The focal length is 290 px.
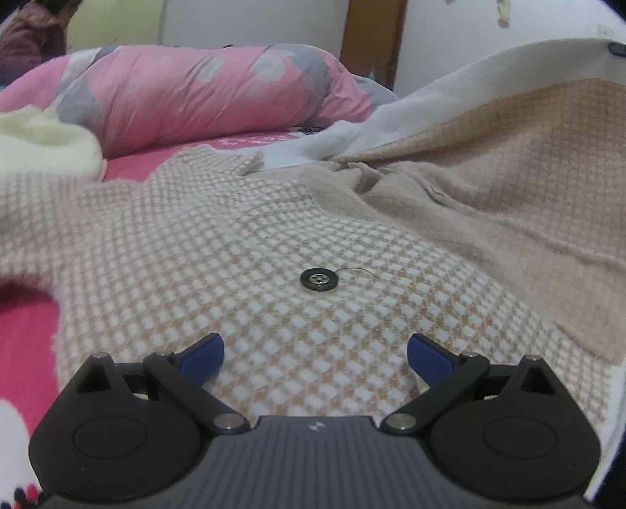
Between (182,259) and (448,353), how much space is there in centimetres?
18.7

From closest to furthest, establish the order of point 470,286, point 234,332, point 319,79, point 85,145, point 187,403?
point 187,403 → point 234,332 → point 470,286 → point 85,145 → point 319,79

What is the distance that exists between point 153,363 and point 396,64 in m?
2.409

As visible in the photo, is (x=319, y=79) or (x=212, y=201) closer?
(x=212, y=201)

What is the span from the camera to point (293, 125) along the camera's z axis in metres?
0.755

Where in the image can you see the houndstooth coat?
[274, 243]

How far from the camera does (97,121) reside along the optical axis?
40.2 centimetres

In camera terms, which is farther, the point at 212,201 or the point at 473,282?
the point at 212,201

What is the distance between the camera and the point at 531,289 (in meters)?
0.216

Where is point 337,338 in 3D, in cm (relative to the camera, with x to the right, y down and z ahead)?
(1.2, 4.0, 15.5)

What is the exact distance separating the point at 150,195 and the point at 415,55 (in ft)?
6.904

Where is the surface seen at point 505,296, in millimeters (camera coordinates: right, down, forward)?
(141, 24, 186)

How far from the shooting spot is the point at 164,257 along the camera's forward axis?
0.202 m

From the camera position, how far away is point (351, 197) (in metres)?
0.312

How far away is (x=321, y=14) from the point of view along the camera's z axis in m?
2.022

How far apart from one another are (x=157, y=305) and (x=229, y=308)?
0.048 m

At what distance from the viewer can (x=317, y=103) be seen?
739 mm

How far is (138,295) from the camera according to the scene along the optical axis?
16.7 centimetres
